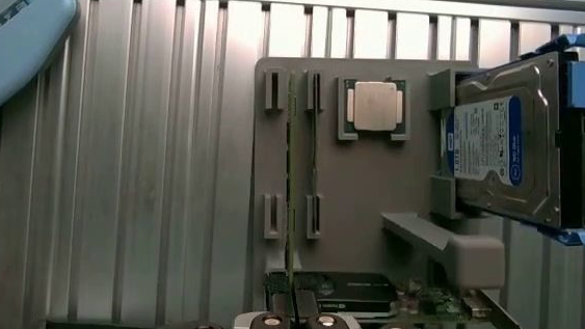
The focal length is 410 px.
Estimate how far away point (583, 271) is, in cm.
38.6
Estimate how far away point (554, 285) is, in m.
0.39
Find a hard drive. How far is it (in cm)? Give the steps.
Location: (516, 144)
Opposite edges: (517, 62), (518, 220)
Size in the image = √((518 − 517)² + (220 − 62)²) = 158 px
True size ≈ 10.3 cm
Distance from the camera = focal length × true size ÷ size in the image = 410 × 10.3 ÷ 158 = 26.7 cm
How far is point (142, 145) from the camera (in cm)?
37.3
